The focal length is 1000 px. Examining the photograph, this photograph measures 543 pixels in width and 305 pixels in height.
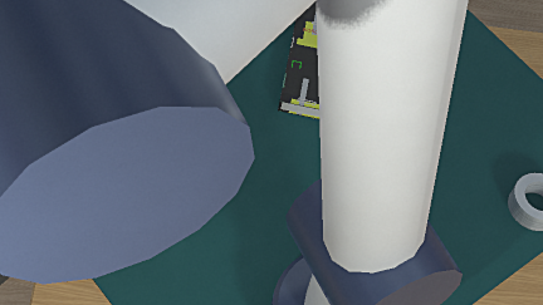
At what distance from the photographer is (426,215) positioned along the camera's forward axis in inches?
24.94

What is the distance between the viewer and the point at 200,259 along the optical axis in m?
0.842

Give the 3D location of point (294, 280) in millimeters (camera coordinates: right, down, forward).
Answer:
(19, 103, 802)

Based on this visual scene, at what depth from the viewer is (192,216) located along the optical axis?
34.3 centimetres

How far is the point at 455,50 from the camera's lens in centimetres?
47.5

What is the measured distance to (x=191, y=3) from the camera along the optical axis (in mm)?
310

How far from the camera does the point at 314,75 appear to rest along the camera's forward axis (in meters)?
0.951

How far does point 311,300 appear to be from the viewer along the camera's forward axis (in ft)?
2.509

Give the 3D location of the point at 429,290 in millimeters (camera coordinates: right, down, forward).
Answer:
(109, 96, 686)

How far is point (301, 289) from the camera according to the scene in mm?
798

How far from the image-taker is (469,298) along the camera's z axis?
2.798ft
